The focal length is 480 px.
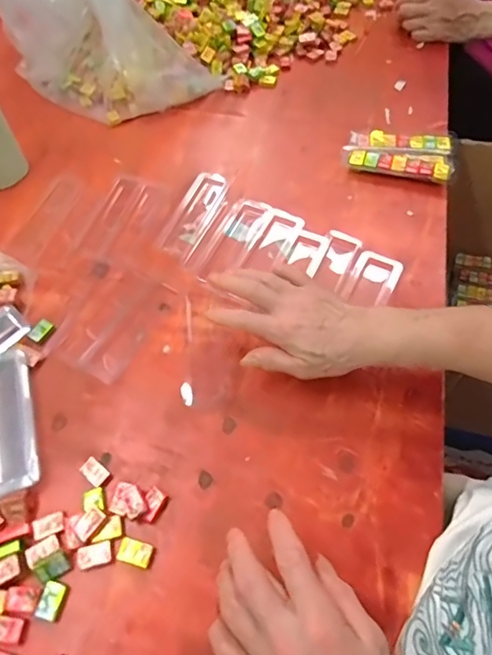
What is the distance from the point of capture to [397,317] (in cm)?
42.7

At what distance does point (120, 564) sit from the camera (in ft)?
1.338

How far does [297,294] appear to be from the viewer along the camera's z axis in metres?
0.443

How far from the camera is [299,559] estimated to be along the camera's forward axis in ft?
1.050

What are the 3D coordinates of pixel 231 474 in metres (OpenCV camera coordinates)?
(-0.014, 0.130, 0.443)

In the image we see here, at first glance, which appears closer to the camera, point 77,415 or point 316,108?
point 77,415

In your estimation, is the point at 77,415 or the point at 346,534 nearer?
the point at 346,534

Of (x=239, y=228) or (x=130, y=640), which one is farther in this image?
(x=239, y=228)

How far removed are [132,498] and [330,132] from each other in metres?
0.527

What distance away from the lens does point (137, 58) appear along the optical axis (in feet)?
2.109

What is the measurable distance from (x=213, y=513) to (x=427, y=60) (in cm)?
71.8

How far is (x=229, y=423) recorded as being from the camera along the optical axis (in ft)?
1.515

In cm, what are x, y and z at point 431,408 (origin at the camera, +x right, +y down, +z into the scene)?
(17.3, 7.4, 46.1)

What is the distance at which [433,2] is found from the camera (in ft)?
2.295

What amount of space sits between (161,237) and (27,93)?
40.0 cm

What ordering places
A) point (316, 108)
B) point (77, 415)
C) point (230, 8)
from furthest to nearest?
1. point (230, 8)
2. point (316, 108)
3. point (77, 415)

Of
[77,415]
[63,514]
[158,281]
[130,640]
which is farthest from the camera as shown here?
[158,281]

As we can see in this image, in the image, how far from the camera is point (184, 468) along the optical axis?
1.468ft

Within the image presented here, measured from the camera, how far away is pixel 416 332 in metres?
0.412

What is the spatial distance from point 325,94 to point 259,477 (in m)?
0.559

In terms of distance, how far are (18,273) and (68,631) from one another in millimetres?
354

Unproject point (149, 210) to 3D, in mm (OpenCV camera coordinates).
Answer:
(-123, -150, 594)

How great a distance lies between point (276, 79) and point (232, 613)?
2.265ft
